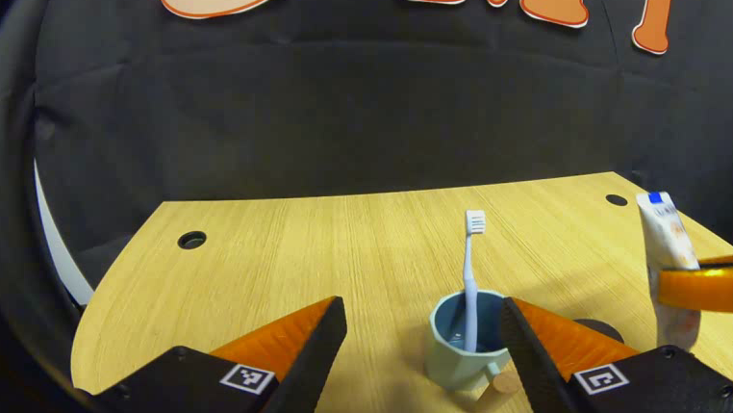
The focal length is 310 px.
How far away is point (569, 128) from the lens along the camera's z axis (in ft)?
1.84

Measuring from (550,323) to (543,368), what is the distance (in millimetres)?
35

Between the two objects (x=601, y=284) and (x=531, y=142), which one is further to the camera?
(x=531, y=142)

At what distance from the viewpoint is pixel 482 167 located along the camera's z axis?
1.991 feet

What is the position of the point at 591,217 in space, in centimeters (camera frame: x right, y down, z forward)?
(45.7, 4.2, 50.7)

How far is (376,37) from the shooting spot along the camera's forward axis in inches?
17.09

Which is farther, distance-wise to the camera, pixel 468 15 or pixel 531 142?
pixel 531 142

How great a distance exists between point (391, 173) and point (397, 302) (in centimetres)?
31.0

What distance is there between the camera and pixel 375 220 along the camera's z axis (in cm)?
55.7

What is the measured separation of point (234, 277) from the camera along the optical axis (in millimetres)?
417

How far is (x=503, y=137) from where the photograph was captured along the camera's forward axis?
1.855ft

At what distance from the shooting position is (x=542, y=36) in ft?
1.41

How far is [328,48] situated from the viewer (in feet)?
1.45

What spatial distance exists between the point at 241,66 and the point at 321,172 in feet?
0.90

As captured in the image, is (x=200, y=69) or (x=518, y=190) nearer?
(x=200, y=69)

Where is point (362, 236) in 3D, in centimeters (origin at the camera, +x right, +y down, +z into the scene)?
(-0.8, 5.8, 51.8)

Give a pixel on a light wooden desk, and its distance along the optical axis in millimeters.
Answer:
(309, 249), 486 millimeters

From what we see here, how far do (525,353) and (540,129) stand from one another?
0.61 m

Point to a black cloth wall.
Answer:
(405, 95)
